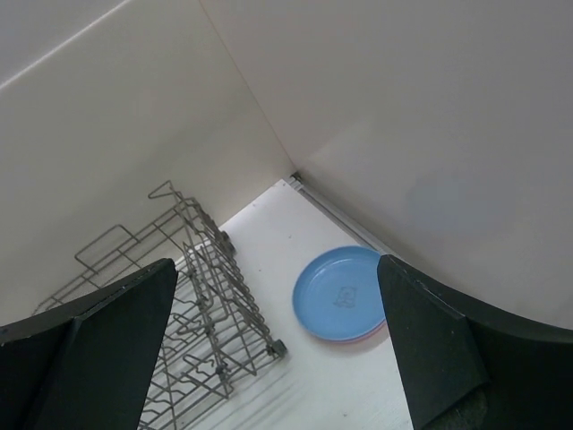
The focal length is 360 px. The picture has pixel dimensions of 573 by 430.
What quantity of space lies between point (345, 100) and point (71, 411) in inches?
19.40

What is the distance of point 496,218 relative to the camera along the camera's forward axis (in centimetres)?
38.9

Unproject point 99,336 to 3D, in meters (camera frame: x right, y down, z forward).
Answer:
(-0.048, 0.030, 0.090)

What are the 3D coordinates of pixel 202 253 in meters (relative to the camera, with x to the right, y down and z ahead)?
(-0.227, 0.094, 0.939)

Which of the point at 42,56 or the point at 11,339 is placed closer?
the point at 11,339

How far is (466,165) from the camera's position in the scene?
375mm

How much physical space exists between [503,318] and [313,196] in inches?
32.92

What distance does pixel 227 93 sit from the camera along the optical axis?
0.827 m

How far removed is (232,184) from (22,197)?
1.521 ft

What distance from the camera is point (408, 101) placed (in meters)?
0.384

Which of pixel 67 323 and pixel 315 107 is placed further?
pixel 315 107

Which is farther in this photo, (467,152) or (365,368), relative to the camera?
(365,368)

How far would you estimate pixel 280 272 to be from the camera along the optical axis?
78.2 centimetres

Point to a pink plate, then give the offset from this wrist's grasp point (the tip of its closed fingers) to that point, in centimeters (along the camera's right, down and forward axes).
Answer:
[359, 339], offset (12.4, 18.4, 44.1)

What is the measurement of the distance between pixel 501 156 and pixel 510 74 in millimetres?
83

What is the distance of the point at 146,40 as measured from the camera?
706mm

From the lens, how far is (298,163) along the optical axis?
93.5 cm

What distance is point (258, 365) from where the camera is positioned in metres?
0.654
